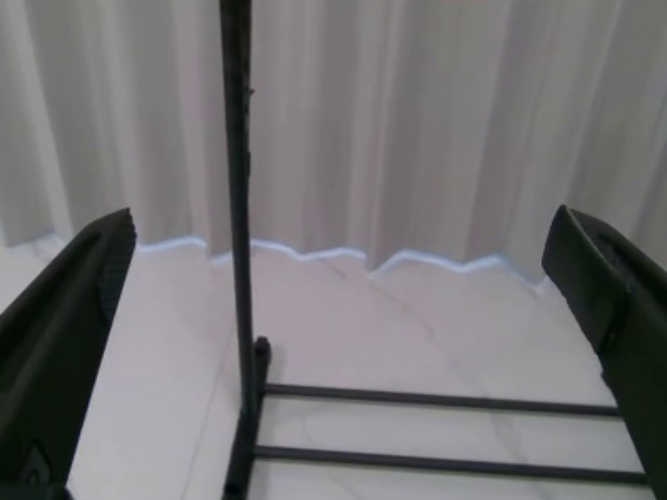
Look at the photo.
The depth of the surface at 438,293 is 4.4 feet.
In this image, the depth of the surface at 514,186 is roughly 4.4 feet.
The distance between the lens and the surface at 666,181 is 4.3 feet.
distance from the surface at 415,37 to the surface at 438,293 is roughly 1.9 feet
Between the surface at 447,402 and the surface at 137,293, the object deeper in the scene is the surface at 137,293.
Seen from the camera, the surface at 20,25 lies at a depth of 3.7 feet.
